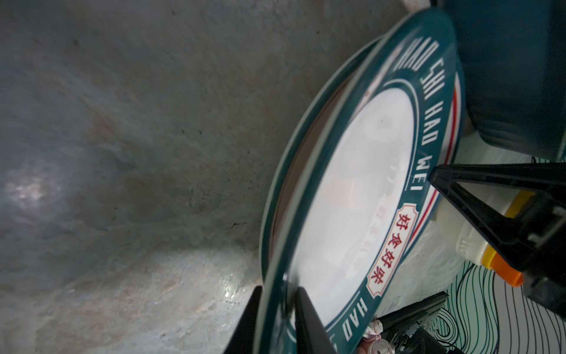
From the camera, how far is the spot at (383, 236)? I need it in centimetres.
18.5 centimetres
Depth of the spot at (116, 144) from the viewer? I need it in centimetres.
7.1 centimetres
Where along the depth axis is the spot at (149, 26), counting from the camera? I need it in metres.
0.065 metres
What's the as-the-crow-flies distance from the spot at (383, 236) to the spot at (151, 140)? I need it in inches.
7.6 inches
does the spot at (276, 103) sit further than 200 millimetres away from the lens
No
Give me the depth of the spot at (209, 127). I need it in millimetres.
86 millimetres
